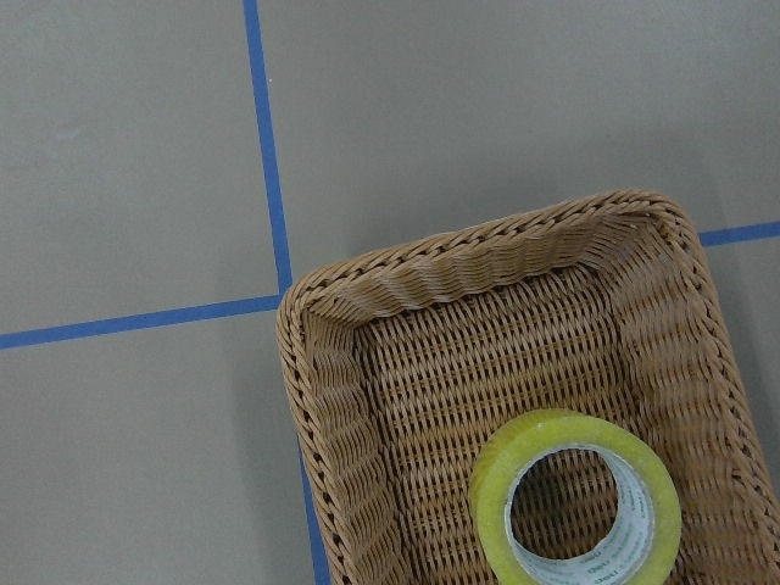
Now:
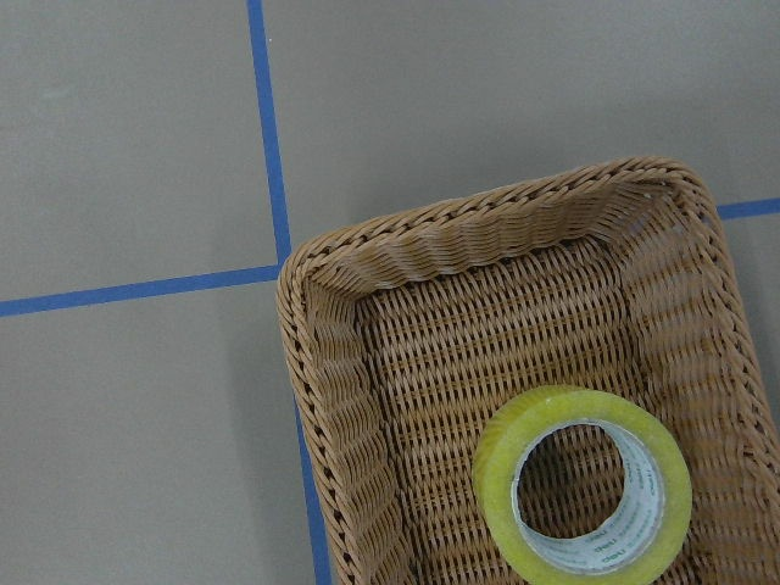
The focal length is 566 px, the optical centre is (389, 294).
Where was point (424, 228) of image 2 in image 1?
[417, 261]
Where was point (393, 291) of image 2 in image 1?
[389, 319]
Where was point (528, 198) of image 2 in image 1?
[516, 231]
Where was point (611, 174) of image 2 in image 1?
[596, 207]
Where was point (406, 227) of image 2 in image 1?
[400, 260]
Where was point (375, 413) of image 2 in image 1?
[374, 438]
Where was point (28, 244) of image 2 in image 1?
[42, 277]
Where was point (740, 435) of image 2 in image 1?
[728, 458]
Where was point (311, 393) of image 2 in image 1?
[310, 420]
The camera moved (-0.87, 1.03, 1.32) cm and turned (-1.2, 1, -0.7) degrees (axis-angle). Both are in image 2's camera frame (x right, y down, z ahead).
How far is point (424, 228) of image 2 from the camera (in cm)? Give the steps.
Same point in image 1: (417, 261)
Lens distortion: small
Corrected for the turn = (417, 261) rotated by (1.2, -1, 0.7) degrees = (408, 249)
Parallax in y = 249 - 228 = 21 px
Pixels from centre = 249 - 294 = -45 px
Depth = (focal length * move down - pixels from centre * move ahead) / parallax = (566 * 1.03 - (-45) * 1.32) / 21 = (582.98 - (-59.4)) / 21 = 642.38 / 21 = 30.6 cm
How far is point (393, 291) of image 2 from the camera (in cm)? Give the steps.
Same point in image 1: (389, 319)
Lens distortion: small
Corrected for the turn = (389, 319) rotated by (1.2, -1, 0.7) degrees = (379, 307)
Parallax in y = 307 - 291 = 16 px
Pixels from centre = 307 - 294 = 13 px
Depth = (focal length * move down - pixels from centre * move ahead) / parallax = (566 * 1.03 - 13 * 1.32) / 16 = (582.98 - 17.16) / 16 = 565.82 / 16 = 35.4 cm
